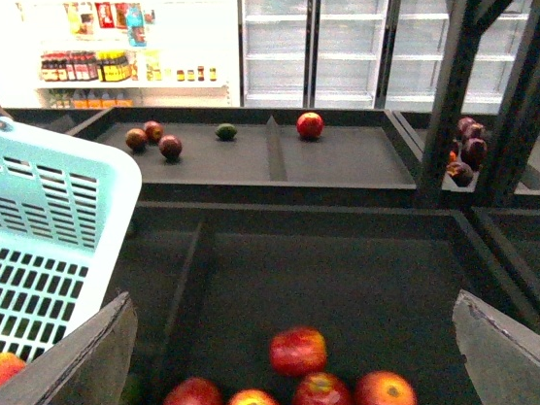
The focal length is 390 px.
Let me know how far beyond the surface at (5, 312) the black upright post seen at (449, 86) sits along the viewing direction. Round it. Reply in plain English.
The distance from the camera to the black upright post seen at (449, 86) exceeds that to the surface at (5, 312) by 15 inches.
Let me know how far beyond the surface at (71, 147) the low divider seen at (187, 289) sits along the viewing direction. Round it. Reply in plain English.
The distance from the camera to the low divider seen at (187, 289) exceeds that to the surface at (71, 147) by 7 inches.
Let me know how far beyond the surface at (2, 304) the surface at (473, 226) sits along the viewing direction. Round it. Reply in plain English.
The distance from the camera to the surface at (473, 226) exceeds that to the surface at (2, 304) by 18 inches.
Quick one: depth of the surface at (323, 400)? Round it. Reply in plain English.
Judging by eye, the surface at (323, 400) is 20 inches from the camera.
